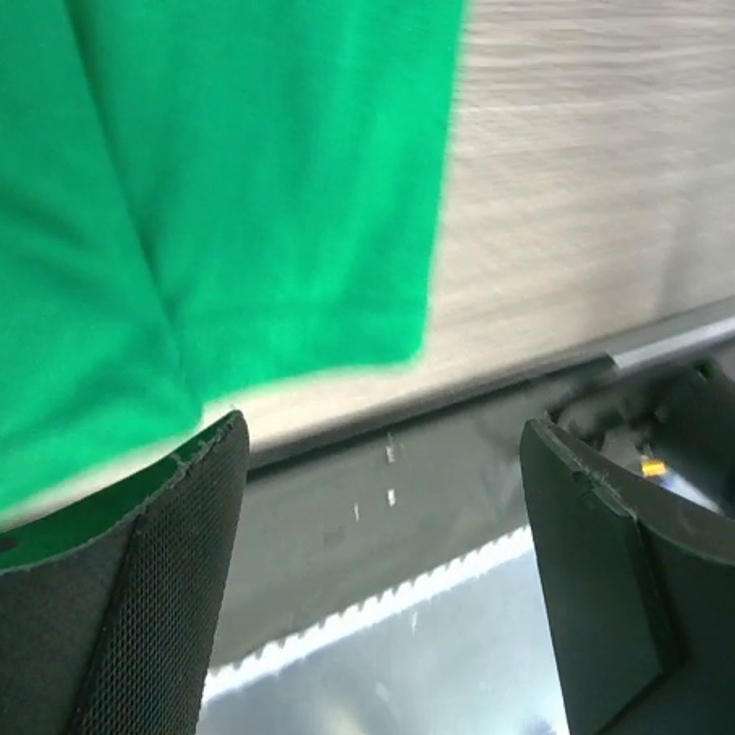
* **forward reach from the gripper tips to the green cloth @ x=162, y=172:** 6.4 centimetres.
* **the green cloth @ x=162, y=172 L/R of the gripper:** Left.
